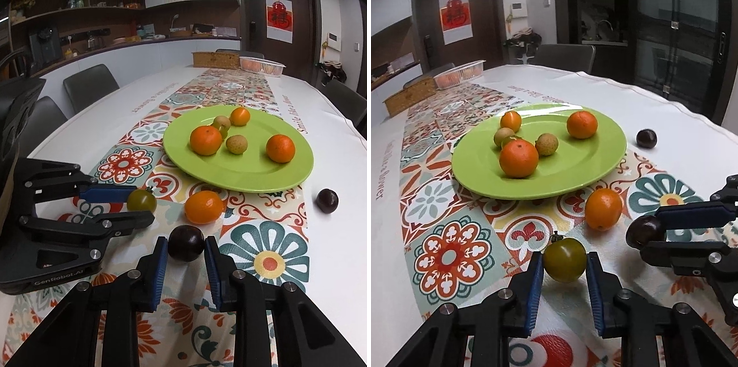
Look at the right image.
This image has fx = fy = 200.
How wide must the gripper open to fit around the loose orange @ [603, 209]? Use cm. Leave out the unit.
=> 2.9
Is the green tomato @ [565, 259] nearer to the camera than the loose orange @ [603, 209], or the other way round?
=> green tomato
